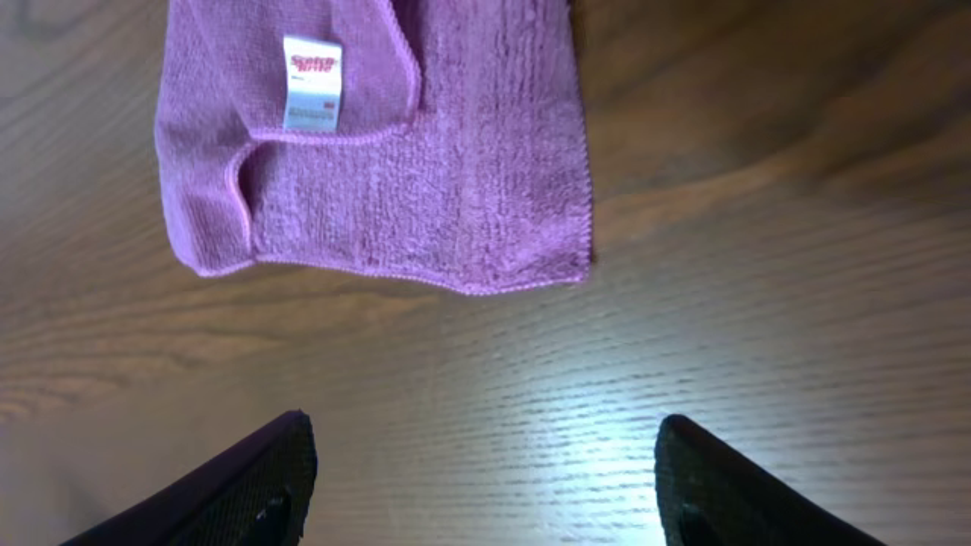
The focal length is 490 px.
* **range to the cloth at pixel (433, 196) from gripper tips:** 12.1 centimeters
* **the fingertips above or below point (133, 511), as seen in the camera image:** above
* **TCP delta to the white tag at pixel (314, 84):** left 6.5 centimeters, up 5.8 centimeters, forward 13.0 centimeters
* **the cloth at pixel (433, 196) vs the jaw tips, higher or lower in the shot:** higher
